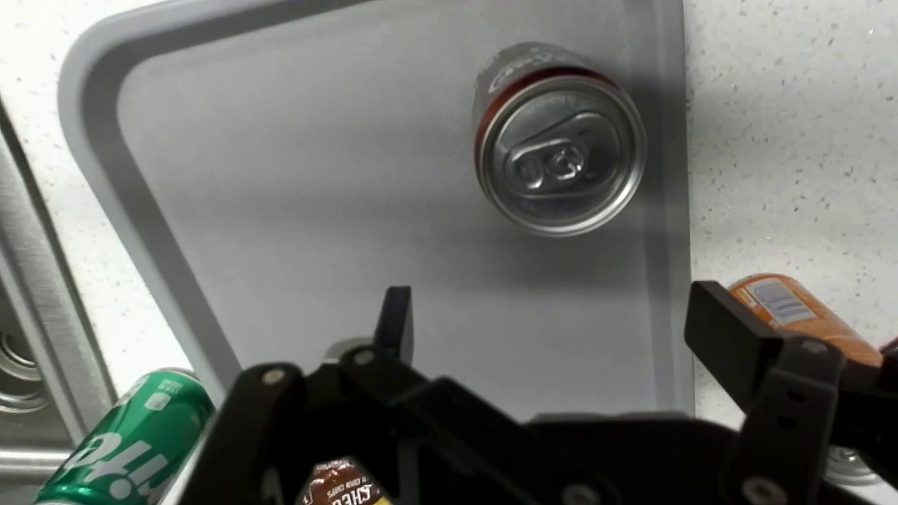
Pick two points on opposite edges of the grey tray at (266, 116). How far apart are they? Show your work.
Actual size: about 31.4 cm
Edge pixels: (105, 209), (687, 209)
Size in pixels = 687 - 105 = 582 px
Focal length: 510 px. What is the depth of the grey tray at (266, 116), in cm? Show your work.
Depth = focal length * actual size / size in pixels = 510 * 31.4 / 582 = 27.5 cm
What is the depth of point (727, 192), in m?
0.28
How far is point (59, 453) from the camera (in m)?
0.54
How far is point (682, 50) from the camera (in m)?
0.25
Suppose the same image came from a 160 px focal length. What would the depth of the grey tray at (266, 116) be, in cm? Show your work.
Depth = focal length * actual size / size in pixels = 160 * 31.4 / 582 = 8.6 cm
